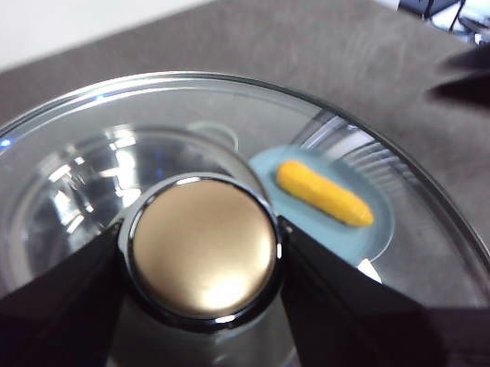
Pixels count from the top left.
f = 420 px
Side to side, the width of the yellow corn is about 3.9 centimetres.
Looking at the lid @ x=45, y=184 and the plate, the one further back is the plate.
Measured end to end, the yellow corn is approximately 13.6 centimetres.
The actual distance between the yellow corn @ x=298, y=180 and the plate @ x=355, y=244 is close to 10.5 centimetres.
